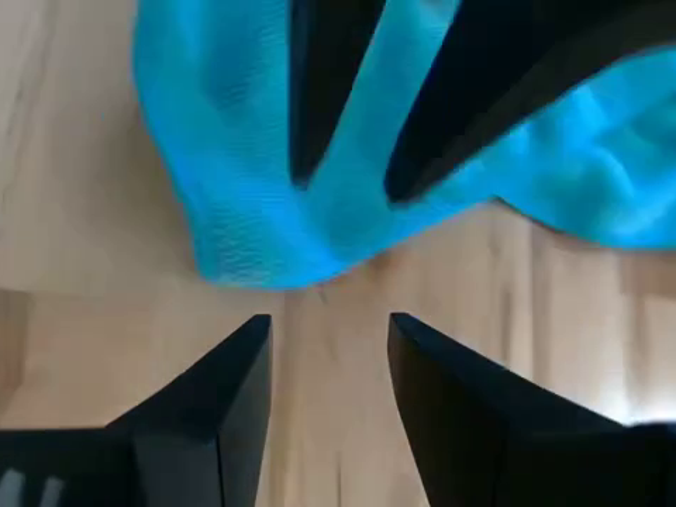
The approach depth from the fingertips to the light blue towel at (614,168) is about 7.9 cm.
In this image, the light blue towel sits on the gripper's right.
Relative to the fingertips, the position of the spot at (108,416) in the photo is lower.
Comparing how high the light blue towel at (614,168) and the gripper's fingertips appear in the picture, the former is higher.
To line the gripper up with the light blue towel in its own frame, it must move 2.6 cm up.
